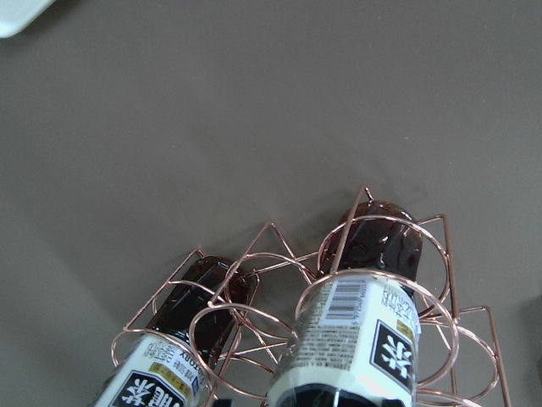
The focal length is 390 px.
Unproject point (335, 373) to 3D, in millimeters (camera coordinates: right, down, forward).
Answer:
(27, 73, 167)

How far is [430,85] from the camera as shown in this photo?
26.1 cm

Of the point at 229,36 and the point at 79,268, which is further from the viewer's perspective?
the point at 79,268

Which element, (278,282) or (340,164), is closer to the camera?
(340,164)

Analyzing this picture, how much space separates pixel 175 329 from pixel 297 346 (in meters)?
0.144

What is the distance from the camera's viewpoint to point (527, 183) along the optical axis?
280 mm

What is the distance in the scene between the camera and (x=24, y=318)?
51.8cm

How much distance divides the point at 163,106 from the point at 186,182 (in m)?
0.069

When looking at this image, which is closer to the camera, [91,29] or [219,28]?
[219,28]

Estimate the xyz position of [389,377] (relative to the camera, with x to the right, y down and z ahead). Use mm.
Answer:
(49, 73, 164)

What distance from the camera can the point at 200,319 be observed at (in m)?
0.312

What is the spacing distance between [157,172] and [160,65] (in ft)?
0.309

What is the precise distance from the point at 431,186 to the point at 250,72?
0.527 feet

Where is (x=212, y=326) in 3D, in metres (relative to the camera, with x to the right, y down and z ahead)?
(-0.049, 0.102, 0.321)

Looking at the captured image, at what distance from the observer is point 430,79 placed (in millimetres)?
260

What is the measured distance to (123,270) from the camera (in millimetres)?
426

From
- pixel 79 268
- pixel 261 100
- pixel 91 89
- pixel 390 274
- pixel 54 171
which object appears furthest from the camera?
pixel 79 268

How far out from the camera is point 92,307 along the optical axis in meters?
0.471

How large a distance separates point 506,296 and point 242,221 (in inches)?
9.30

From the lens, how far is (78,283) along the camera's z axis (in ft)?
1.491

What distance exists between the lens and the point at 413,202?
1.008 feet

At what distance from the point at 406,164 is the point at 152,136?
0.206 meters

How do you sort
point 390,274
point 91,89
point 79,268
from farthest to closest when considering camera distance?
point 79,268
point 91,89
point 390,274
